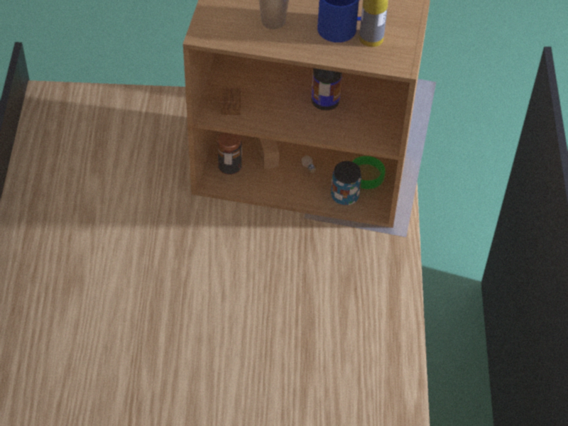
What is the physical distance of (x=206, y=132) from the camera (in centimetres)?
307.7

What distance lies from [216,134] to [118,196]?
1.057 feet

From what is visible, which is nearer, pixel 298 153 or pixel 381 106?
pixel 381 106

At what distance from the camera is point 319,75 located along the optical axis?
281.8 cm

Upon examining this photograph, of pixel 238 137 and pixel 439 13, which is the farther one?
pixel 439 13

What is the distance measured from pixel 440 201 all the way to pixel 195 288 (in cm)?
157.6

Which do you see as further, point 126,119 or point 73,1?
point 73,1

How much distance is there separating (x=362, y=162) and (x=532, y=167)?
493mm

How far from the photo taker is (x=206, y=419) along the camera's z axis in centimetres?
267.0

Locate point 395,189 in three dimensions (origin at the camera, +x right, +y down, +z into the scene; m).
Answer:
(0.274, -0.056, 2.906)

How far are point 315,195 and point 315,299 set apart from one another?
0.317 m

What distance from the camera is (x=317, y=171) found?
3117 mm

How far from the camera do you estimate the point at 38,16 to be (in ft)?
15.734

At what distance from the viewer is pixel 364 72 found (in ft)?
8.602

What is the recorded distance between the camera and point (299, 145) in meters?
3.173

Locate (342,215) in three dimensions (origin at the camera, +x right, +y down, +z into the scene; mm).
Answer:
(149, 6, 3027)

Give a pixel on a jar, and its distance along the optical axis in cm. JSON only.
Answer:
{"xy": [346, 183], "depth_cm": 297.8}

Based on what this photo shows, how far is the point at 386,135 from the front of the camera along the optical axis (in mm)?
2853
